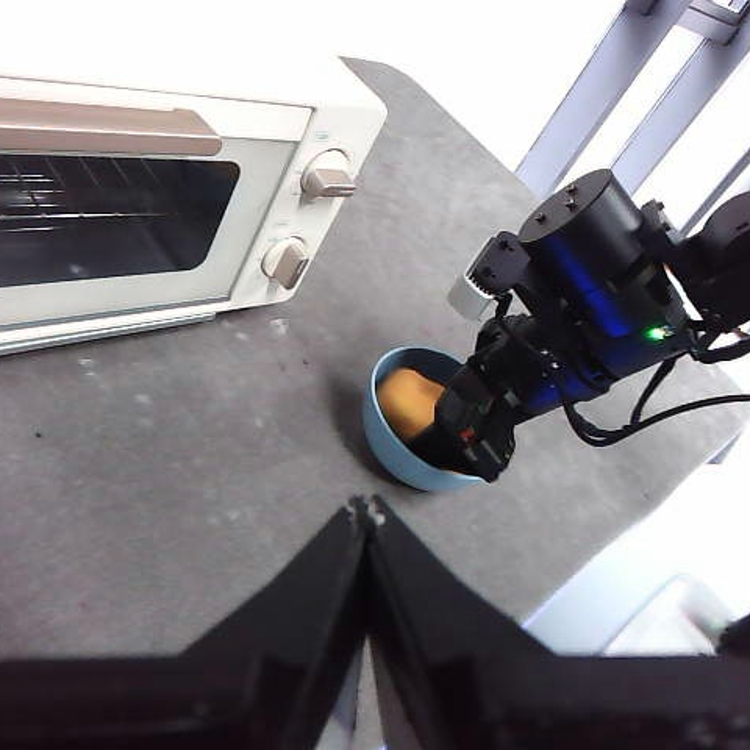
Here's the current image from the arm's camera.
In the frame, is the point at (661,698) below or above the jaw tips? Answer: below
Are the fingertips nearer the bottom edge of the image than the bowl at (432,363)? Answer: yes
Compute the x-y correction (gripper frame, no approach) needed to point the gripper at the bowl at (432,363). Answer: right: 5.2 cm, then down: 11.7 cm
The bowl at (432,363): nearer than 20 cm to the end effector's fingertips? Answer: no
